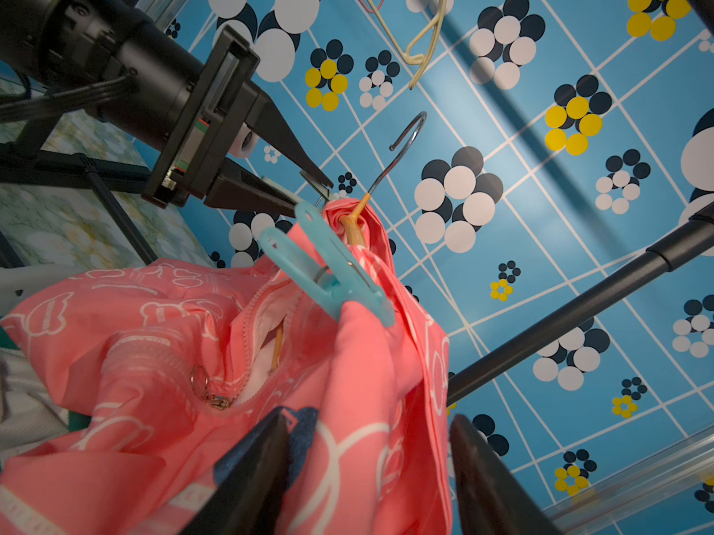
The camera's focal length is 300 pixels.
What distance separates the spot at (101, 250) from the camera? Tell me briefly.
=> Roughly 18.0 in from the viewpoint.
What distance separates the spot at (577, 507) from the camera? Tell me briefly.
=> Roughly 21.2 in from the viewpoint.
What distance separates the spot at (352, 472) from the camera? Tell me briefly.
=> Roughly 3.1 in from the viewpoint.
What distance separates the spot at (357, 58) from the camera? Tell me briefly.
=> Roughly 22.2 in from the viewpoint.
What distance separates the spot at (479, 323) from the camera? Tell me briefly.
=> Roughly 22.3 in from the viewpoint.
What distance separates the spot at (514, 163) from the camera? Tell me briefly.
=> Roughly 20.5 in from the viewpoint.
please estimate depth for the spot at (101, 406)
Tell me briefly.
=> That's 6.2 in.
